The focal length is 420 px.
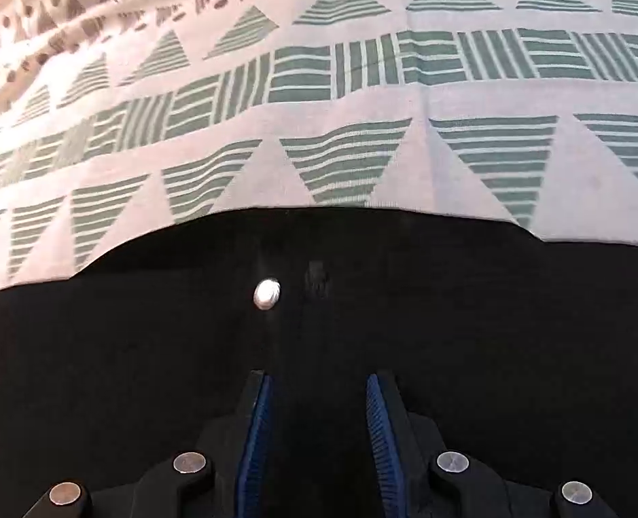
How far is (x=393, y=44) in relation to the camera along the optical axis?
242 millimetres

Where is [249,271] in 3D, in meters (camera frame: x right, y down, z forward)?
(-0.028, 0.005, 0.168)

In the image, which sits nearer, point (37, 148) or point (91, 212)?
point (91, 212)

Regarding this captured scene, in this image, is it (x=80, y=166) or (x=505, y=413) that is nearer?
(x=505, y=413)

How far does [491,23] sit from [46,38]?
47.5cm

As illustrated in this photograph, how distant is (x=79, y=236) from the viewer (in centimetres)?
23.9

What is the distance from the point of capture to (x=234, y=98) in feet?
0.841

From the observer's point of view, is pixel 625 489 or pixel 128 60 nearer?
pixel 625 489

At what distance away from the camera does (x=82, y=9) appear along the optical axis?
0.376 m

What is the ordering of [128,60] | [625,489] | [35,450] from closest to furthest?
[625,489], [35,450], [128,60]

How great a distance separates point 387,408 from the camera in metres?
0.099

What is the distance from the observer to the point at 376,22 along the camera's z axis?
259 mm

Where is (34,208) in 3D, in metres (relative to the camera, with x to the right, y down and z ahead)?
(-0.226, -0.043, 0.276)

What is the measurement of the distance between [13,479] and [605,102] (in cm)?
37.5

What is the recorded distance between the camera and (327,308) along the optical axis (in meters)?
0.153

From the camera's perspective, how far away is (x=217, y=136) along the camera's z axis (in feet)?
0.795

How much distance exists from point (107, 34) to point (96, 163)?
21.0cm

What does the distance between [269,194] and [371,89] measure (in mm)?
87

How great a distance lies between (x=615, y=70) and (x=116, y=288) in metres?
0.313

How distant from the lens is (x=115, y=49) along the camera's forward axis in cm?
34.9

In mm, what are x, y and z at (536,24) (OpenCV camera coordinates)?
(149, -164, 227)

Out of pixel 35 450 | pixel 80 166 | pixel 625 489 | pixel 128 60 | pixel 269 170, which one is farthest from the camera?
pixel 128 60

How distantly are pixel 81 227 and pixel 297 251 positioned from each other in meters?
0.166
